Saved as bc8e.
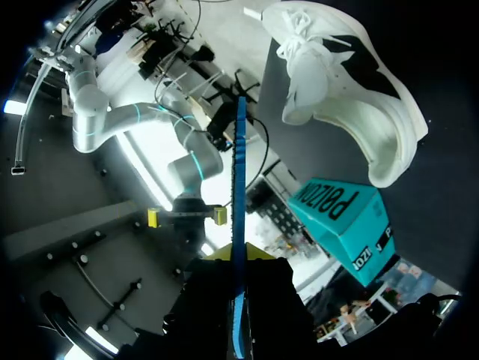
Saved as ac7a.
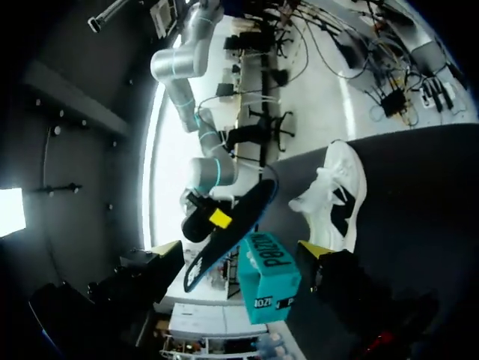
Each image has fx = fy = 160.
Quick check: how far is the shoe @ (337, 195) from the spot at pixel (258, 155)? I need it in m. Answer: About 3.27 m.
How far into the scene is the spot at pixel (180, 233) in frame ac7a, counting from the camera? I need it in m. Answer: About 3.25 m.
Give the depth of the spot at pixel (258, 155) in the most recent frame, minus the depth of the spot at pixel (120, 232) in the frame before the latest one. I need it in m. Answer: 1.33 m.
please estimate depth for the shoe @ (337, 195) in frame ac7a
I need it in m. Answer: About 0.28 m.
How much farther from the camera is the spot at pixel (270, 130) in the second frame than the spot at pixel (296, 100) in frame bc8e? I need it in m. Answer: 2.04 m.
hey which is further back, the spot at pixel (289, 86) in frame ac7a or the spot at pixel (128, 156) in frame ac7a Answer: The spot at pixel (128, 156) in frame ac7a.
